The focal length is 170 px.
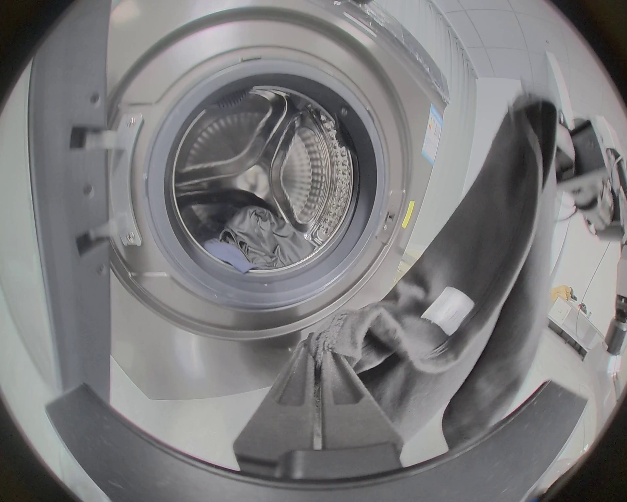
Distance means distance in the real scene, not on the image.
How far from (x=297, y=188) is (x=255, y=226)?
0.215 meters

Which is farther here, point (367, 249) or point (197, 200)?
point (197, 200)

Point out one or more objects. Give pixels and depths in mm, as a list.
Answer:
- drum (262,189): 439 mm

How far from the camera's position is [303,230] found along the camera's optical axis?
22.33 inches

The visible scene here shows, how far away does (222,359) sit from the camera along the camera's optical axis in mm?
248

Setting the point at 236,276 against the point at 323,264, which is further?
the point at 323,264

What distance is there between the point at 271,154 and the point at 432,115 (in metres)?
0.386

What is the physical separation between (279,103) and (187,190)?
0.334 metres

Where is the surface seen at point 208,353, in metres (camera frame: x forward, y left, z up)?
(0.229, 0.175, -0.173)

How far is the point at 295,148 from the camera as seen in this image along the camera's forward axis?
447 mm

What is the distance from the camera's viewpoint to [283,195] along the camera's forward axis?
478 mm

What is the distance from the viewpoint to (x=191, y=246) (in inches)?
8.33

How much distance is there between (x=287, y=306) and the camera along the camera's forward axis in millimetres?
274

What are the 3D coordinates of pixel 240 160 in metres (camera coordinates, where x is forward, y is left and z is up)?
(0.378, 0.185, 0.226)

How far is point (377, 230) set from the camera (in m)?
0.296

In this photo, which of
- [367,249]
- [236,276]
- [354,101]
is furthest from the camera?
[367,249]

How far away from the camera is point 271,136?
39.1 cm

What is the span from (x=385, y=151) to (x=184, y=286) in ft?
1.141
